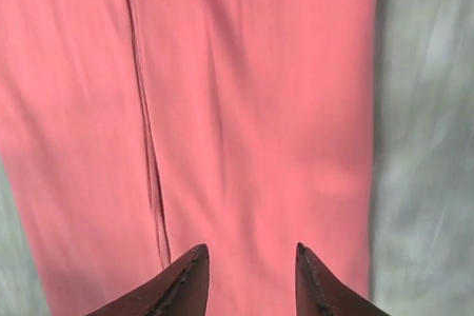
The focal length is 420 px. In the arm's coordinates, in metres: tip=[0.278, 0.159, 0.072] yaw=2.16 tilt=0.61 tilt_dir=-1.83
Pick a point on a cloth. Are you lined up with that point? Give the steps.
Cloth: pixel (178, 100)
Spot straight below the gripper: (312, 192)
Error right in the picture ≈ -0.072 m
Error up in the picture ≈ 0.040 m
Picture right, in the arm's axes = (cos(yaw), sin(yaw)) = (cos(2.16), sin(2.16)) = (-0.556, 0.831)
Picture up, in the arm's axes = (-sin(yaw), cos(yaw)) = (-0.831, -0.556)
Move = error right * picture right + error up * picture up = -0.072 * (-0.556, 0.831) + 0.040 * (-0.831, -0.556) = (0.007, -0.082) m
Target = tip + move = (0.278, 0.159) + (0.007, -0.082) = (0.285, 0.077) m
Distance to move = sqrt(0.007^2 + (-0.082)^2) = 0.082 m
Lined up (within 0.02 m)? 0.082 >= 0.02, so no
